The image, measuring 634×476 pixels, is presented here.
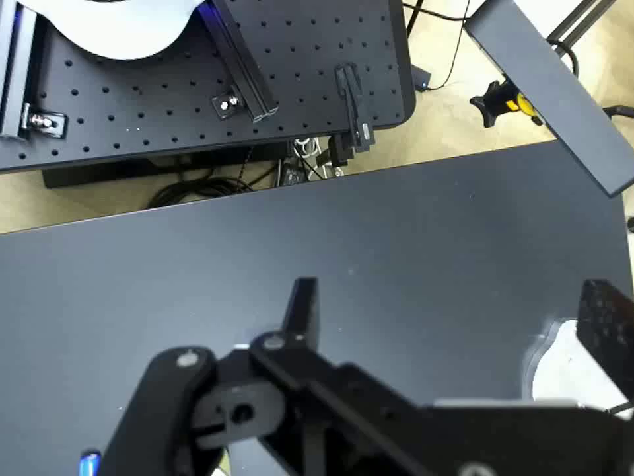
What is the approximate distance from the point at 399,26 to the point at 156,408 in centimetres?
61.3

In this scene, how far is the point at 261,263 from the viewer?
0.591m

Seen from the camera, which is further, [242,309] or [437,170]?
[437,170]

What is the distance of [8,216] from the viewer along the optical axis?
1299 mm

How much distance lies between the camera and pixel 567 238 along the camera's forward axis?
0.680 metres

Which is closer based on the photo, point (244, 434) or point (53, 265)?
point (244, 434)

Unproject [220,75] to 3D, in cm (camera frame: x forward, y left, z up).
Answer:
(56.9, 10.9, 18.7)

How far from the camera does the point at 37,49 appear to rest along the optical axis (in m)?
0.525

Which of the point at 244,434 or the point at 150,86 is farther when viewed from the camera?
the point at 150,86

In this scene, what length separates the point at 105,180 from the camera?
4.379 feet

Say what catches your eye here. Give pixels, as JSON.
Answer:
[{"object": "mug", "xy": [225, 463]}]

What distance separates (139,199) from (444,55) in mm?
1024

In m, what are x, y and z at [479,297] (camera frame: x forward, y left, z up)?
(0.654, -0.226, -0.082)

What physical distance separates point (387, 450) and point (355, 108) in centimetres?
55.6

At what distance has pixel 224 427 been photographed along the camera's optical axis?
11.5 centimetres

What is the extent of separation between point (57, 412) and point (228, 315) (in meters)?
0.203

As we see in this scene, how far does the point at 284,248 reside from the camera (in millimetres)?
596

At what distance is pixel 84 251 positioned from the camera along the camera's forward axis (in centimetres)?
55.2
